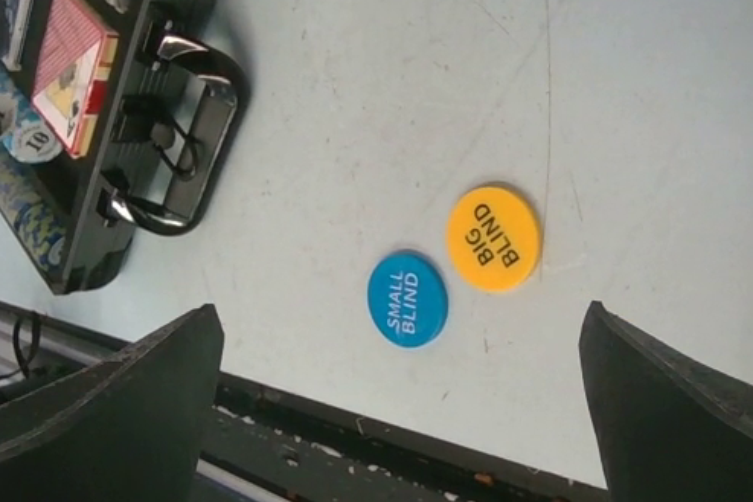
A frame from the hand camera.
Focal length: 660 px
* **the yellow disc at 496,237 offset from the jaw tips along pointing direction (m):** 0.118
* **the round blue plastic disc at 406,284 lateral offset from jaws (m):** right: 0.003
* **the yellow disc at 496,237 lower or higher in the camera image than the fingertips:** higher
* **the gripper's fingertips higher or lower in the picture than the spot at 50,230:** lower
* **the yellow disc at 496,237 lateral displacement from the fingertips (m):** right: 0.045
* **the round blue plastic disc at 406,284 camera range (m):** 0.347
